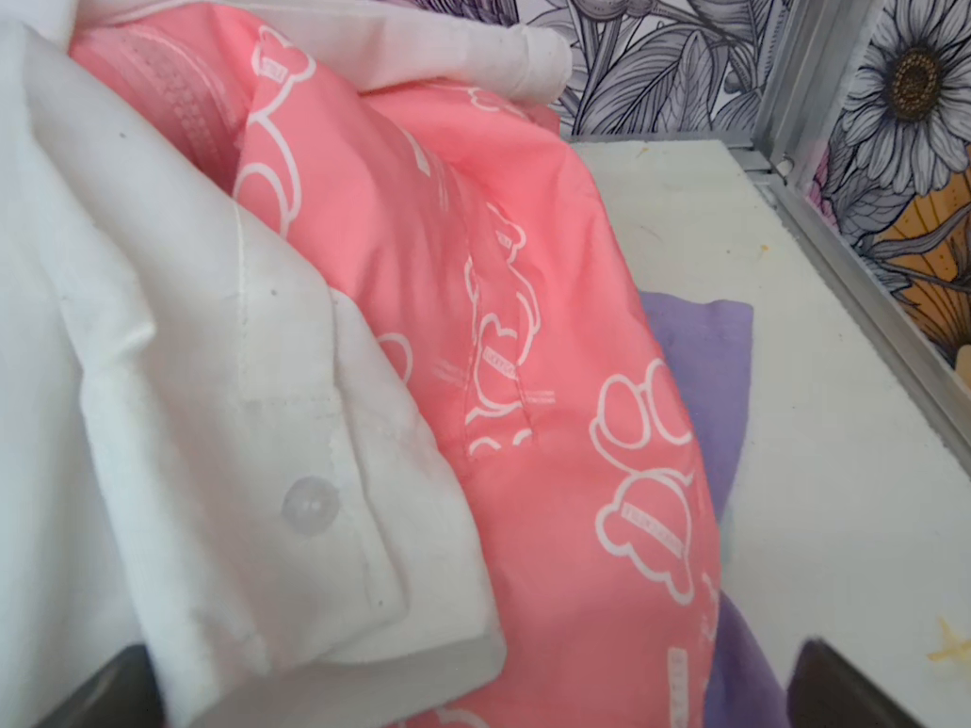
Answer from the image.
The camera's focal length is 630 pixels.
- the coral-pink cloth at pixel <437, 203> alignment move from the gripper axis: left 0.9 centimetres, then up 3.0 centimetres
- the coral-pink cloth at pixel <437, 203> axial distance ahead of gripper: 12.5 centimetres
